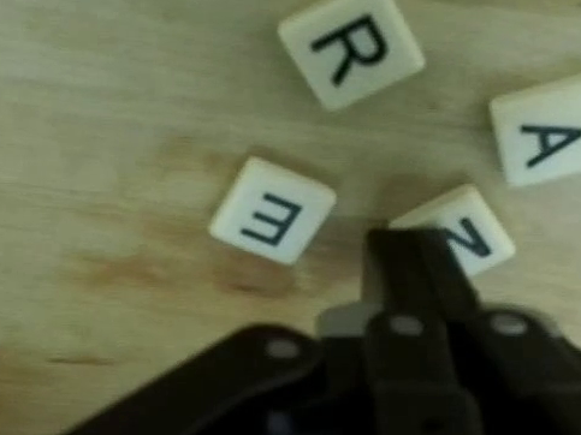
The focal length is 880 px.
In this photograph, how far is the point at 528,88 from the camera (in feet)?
0.515

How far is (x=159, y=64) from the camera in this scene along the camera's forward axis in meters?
0.152

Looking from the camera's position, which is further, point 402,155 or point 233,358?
point 402,155

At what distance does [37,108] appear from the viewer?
0.156 metres

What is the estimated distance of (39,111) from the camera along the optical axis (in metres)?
0.157

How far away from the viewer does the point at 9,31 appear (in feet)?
0.482

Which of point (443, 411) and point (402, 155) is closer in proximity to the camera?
point (443, 411)

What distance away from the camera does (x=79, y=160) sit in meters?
0.164

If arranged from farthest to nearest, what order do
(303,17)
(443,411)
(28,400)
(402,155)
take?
(28,400) → (402,155) → (303,17) → (443,411)

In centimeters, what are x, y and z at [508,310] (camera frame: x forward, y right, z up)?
(13.2, 3.2, -1.4)

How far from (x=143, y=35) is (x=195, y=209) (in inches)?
1.51

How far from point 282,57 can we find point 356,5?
0.056ft

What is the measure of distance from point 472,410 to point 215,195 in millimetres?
81

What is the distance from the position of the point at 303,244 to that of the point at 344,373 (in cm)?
5.0

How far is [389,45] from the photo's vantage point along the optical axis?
14.6 cm

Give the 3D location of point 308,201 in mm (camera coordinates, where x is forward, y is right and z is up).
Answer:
(166, 3, 3)

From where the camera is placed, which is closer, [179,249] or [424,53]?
[424,53]

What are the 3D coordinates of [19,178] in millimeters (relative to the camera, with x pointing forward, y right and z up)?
(166, -52, 8)

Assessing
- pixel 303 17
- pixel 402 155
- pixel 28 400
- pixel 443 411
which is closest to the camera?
pixel 443 411

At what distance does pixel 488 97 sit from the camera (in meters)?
0.158

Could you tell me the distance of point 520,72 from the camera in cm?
15.5

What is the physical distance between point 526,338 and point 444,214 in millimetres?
48
